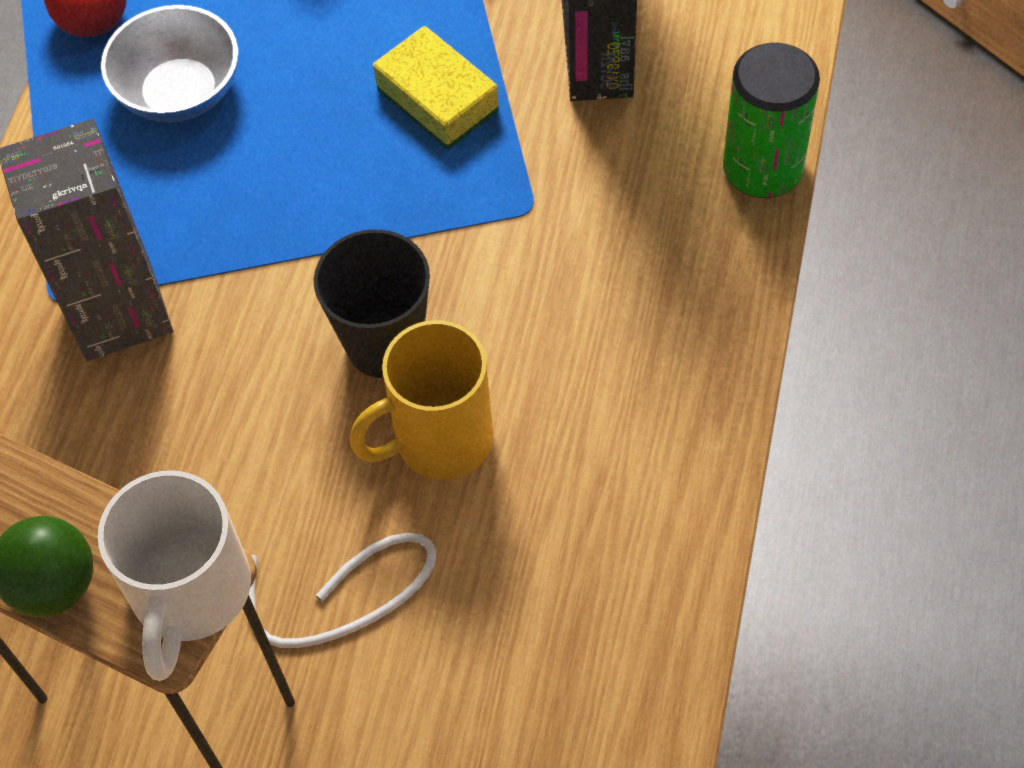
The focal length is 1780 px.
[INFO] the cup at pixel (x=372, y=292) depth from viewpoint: 1.38 m.
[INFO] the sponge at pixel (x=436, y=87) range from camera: 1.47 m.
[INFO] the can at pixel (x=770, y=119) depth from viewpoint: 1.35 m.
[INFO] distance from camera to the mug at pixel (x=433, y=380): 1.34 m.
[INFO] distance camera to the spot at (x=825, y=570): 2.17 m.
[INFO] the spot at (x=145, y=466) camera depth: 1.35 m.
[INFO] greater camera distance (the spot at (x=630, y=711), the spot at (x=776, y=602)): The spot at (x=776, y=602).
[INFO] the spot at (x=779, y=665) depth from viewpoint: 2.12 m.
